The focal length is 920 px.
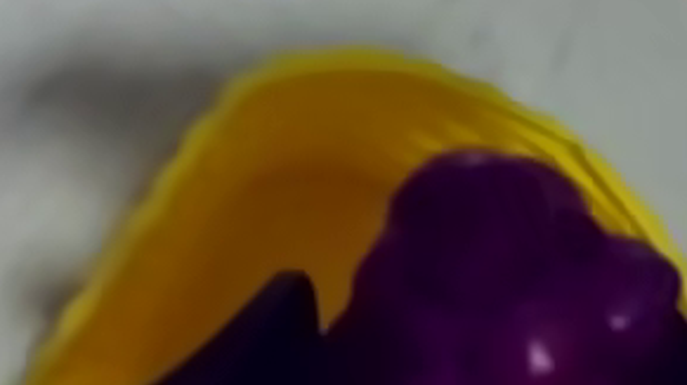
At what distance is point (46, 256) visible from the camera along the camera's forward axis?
0.322 meters

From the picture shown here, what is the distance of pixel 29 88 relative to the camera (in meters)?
0.324

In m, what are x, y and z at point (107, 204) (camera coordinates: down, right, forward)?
(0.005, -0.087, 0.329)

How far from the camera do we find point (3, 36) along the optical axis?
323 millimetres

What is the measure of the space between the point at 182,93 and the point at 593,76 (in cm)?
17.5

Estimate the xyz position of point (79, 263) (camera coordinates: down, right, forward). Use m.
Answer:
(0.027, -0.097, 0.325)

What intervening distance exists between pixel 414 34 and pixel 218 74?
81mm

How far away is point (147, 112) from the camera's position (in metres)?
0.336

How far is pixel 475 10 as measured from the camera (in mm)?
373

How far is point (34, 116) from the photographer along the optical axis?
32.4 cm

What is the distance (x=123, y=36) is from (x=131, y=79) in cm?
1.6

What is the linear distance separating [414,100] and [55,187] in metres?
0.142

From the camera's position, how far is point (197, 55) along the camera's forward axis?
342 millimetres

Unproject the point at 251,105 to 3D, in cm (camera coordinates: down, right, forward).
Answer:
(-2.3, -2.4, 24.2)

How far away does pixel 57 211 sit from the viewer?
324 mm

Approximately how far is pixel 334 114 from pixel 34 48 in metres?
0.128

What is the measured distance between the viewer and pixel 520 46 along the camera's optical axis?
37.6cm
